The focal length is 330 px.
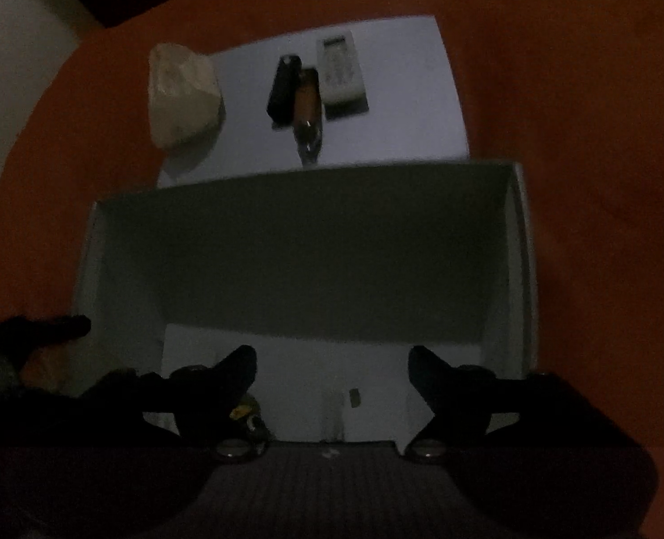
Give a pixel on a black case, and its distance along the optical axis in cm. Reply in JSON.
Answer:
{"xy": [282, 89], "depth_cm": 33.3}

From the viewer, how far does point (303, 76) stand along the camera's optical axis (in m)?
0.335

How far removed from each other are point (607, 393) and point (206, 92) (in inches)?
21.42

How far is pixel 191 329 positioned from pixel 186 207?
14.6 cm

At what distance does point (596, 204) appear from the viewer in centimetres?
26.1

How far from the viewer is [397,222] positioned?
0.824 feet

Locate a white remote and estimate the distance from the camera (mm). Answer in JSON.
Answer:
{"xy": [340, 68], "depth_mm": 322}

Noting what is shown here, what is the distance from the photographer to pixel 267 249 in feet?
1.072

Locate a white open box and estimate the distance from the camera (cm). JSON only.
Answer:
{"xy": [524, 258], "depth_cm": 16.1}

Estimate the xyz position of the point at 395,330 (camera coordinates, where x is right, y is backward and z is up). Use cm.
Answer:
(5.5, -28.6, -5.3)

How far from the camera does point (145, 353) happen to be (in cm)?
32.0

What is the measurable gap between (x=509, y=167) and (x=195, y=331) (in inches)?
12.93

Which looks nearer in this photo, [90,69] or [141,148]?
[141,148]

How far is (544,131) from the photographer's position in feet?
0.962

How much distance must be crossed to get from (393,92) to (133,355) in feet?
1.279

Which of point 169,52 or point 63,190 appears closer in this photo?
point 169,52

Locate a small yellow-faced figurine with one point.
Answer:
[244,412]

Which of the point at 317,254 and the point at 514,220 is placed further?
the point at 317,254

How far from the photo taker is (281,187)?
0.221 m

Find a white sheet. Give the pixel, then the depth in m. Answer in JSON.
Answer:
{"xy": [401, 106], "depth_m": 0.305}

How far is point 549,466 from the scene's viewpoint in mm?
44

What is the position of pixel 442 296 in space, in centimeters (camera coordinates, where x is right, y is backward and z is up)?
(9.6, -28.0, -2.4)
